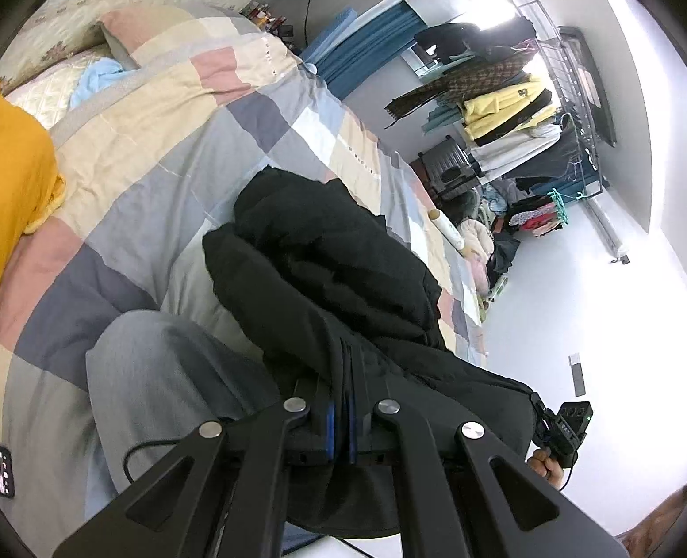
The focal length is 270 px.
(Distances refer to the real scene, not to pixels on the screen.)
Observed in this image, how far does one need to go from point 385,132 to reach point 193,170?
7.975 ft

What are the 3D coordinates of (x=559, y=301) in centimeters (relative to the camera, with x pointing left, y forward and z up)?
(-179.3, 172.8, -17.8)

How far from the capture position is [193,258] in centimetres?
31.0

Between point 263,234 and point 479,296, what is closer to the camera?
point 263,234

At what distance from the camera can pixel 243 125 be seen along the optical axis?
49.7cm

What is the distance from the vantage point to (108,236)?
0.246 meters

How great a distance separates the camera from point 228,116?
467mm

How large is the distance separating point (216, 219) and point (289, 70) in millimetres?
763

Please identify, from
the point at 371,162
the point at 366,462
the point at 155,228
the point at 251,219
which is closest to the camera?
the point at 366,462

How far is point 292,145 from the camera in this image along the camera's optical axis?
627 mm

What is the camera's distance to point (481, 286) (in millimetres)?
2113

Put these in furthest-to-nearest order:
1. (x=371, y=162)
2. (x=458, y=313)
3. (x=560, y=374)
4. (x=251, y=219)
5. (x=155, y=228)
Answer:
1. (x=560, y=374)
2. (x=458, y=313)
3. (x=371, y=162)
4. (x=155, y=228)
5. (x=251, y=219)

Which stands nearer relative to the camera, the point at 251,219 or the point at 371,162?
the point at 251,219

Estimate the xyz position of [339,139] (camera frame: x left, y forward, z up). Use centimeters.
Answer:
(1.4, 84.0, 47.6)

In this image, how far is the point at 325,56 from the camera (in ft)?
5.423

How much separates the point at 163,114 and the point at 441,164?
7.563 ft

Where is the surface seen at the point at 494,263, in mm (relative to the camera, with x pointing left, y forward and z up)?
(-1327, 2130, 141)

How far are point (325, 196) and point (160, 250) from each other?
0.222 meters

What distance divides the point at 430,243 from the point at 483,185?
166.4cm

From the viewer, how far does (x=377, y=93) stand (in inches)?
79.25

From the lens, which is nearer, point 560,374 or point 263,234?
point 263,234

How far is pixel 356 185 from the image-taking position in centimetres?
81.5

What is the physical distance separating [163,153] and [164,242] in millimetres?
162
